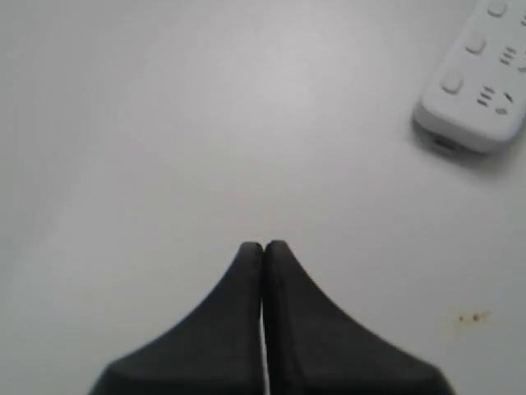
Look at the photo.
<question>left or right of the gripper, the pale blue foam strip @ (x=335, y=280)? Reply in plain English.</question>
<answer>I can't find the pale blue foam strip in this picture.</answer>
